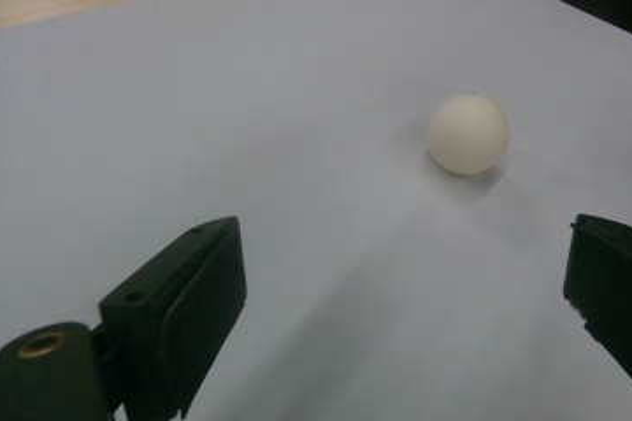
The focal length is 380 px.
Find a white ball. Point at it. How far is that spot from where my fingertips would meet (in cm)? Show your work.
Where the fingertips would meet: pixel (399, 235), depth ≈ 11.4 cm
White ball: pixel (469, 127), depth ≈ 17.5 cm
Ahead = object depth − fingertip depth = 17.5 − 11.4 = 6.1 cm
Right of the fingertips ≈ 3.7 cm
Down from the fingertips ≈ -4.6 cm
Distance = √(ahead² + right² + down²) = √(6.1² + 3.7² + (-4.6)²) = 8.5 cm
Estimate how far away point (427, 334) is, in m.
0.15
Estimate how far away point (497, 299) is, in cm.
16.2
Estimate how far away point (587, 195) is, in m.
0.21
